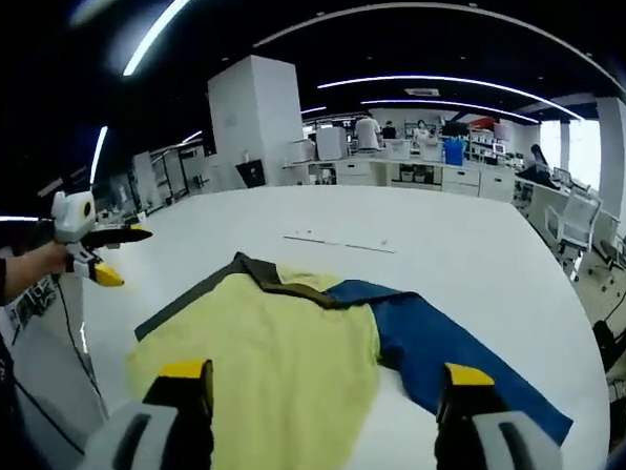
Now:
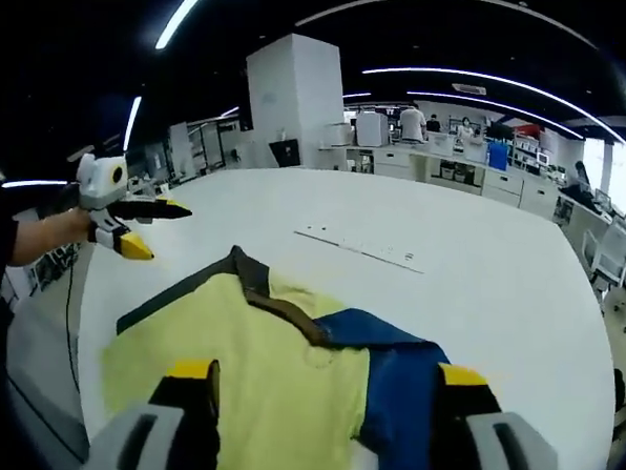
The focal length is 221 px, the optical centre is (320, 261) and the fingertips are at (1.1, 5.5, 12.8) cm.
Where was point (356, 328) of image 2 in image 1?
[356, 291]
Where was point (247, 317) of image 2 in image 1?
[265, 301]
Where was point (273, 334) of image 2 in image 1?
[291, 309]
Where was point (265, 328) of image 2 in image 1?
[282, 306]
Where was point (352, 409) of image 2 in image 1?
[369, 343]
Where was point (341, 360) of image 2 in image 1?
[351, 314]
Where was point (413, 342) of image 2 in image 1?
[399, 293]
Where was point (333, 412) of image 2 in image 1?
[356, 347]
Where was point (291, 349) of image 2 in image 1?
[309, 315]
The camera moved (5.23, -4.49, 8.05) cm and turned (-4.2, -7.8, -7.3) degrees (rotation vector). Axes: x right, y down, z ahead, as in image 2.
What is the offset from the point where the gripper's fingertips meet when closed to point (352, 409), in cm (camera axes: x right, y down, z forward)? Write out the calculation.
Match in image 1: (369, 343)
Lens distortion: too large to triangulate
Depth ≈ 16.3 cm
Right of the camera ≈ 2.8 cm
Down from the camera ≈ 13.1 cm
Offset = (right, down, depth) - fingertips = (2.8, 13.1, 16.3) - (1.1, 5.5, 12.8) = (1.7, 7.6, 3.5) cm
If I closed now, would that point be between the fingertips? no
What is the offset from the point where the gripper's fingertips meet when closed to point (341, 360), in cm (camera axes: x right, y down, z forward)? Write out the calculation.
Match in image 1: (351, 314)
Lens distortion: too large to triangulate
Depth ≈ 21.3 cm
Right of the camera ≈ 2.2 cm
Down from the camera ≈ 10.3 cm
Offset = (right, down, depth) - fingertips = (2.2, 10.3, 21.3) - (1.1, 5.5, 12.8) = (1.1, 4.8, 8.5) cm
If I closed now, would that point be between the fingertips? no
